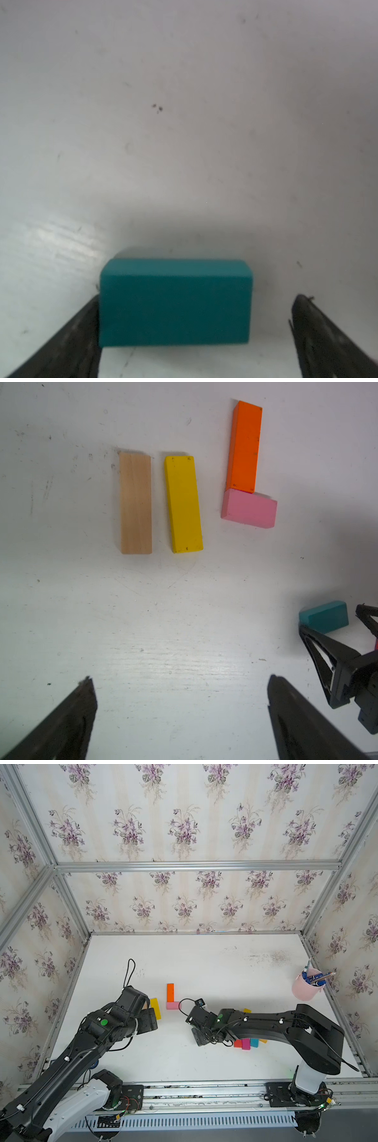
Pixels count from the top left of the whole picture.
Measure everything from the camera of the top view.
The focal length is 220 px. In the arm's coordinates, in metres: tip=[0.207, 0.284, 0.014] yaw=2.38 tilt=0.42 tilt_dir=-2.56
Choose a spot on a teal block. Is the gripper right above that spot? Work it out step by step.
Teal block: pixel (175, 300)
Going straight down, the gripper lands at: (205, 308)
Error right in the picture ≈ -0.013 m
Error up in the picture ≈ 0.010 m
Picture right, in the arm's axes = (cos(yaw), sin(yaw)) = (cos(2.38), sin(2.38)) = (-0.724, 0.690)
Picture up, in the arm's axes = (-sin(yaw), cos(yaw)) = (-0.690, -0.724)
Move = error right × picture right + error up × picture up = -0.013 × (-0.724, 0.690) + 0.010 × (-0.690, -0.724) = (0.003, -0.016) m
New position = tip + move = (0.207, 0.284) + (0.003, -0.016) = (0.210, 0.268) m
Length of the move = √(0.003² + (-0.016)²) = 0.016 m
Lined up (within 0.02 m)? 0.016 < 0.02, so yes
